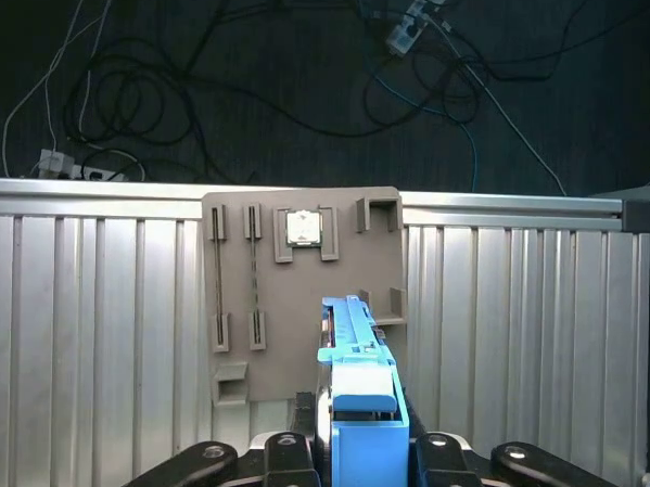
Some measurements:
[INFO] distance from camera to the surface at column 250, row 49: 122.7 cm.
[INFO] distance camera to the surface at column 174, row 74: 121.4 cm.
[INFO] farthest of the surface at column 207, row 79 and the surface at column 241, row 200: The surface at column 207, row 79.
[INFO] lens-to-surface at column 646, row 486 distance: 47.3 cm.
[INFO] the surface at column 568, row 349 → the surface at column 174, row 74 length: 117.9 cm.
